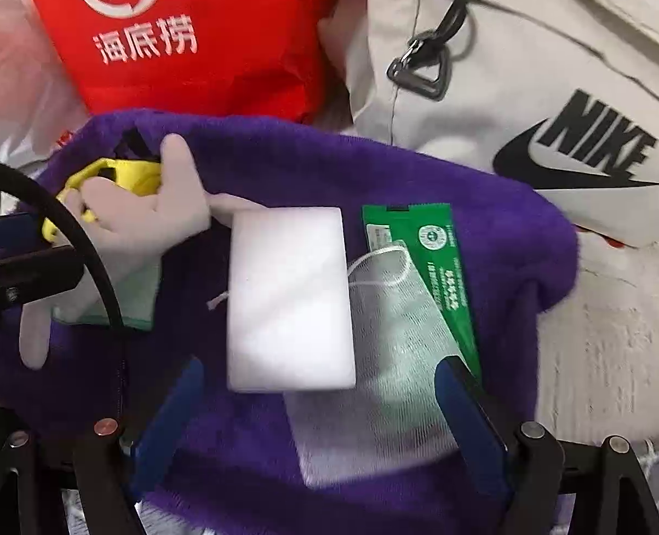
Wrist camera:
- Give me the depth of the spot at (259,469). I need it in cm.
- 12.8 cm.
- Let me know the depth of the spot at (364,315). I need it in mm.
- 164 mm.
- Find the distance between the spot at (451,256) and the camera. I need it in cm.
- 18.3 cm.
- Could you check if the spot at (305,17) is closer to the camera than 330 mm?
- Yes.
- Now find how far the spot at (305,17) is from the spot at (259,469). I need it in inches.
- 9.5 in.
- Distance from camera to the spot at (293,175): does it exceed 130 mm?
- Yes.
